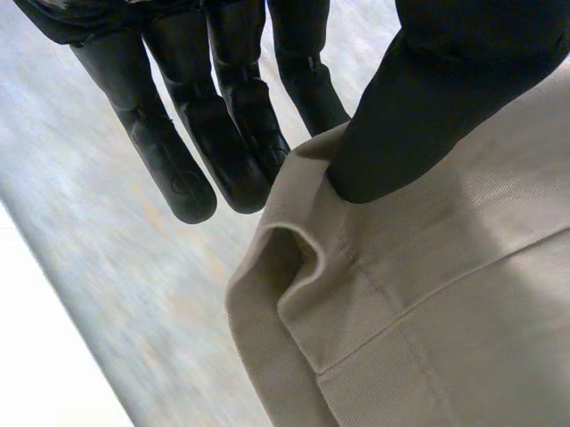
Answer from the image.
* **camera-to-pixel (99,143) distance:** 66.9 cm
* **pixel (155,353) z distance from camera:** 62.1 cm
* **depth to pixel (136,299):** 63.2 cm
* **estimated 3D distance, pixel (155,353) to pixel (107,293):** 14.1 cm
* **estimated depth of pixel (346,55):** 67.7 cm
